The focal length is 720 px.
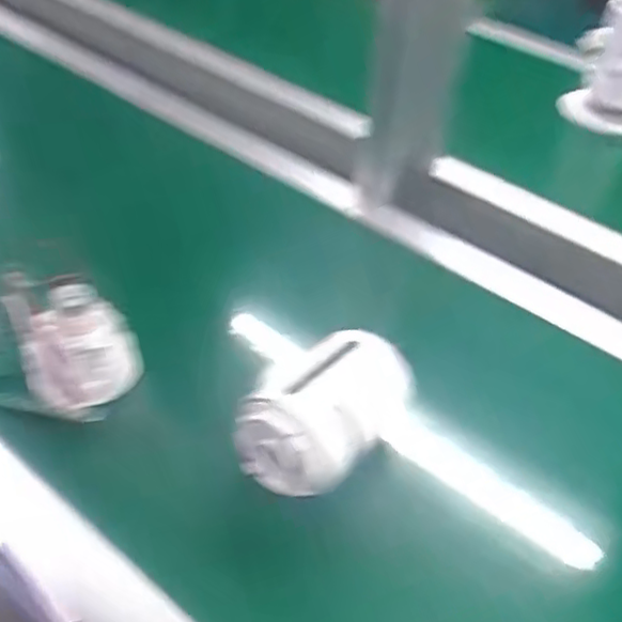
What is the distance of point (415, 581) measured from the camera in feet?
1.606

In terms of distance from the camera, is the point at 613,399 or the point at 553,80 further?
the point at 553,80

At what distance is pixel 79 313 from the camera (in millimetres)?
492

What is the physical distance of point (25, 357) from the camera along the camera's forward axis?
52.2 centimetres

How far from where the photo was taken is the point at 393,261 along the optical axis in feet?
2.511

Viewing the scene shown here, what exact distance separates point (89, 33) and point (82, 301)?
831mm

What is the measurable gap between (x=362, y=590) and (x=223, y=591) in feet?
0.337

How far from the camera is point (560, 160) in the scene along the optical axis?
37.65 inches

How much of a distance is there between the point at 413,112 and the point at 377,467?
0.395 metres

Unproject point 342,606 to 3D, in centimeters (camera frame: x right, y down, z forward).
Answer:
(2.2, 20.4, 48.9)

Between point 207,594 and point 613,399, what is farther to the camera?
point 613,399

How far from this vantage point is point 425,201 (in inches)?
31.58

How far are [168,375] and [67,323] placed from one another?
13.8 cm

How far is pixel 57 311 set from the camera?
49.3 centimetres

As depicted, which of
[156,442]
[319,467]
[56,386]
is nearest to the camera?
[319,467]

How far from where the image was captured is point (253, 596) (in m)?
0.504

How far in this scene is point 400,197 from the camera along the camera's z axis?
0.797 metres

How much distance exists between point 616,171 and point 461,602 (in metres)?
0.708

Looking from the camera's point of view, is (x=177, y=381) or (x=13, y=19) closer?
(x=177, y=381)

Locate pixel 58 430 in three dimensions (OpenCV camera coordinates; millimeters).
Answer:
(-206, 97, 588)

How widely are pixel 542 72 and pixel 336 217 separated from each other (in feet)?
1.129

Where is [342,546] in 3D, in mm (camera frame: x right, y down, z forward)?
(22, 163, 490)

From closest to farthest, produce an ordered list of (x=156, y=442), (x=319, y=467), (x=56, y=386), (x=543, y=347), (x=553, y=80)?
(x=319, y=467)
(x=56, y=386)
(x=156, y=442)
(x=543, y=347)
(x=553, y=80)
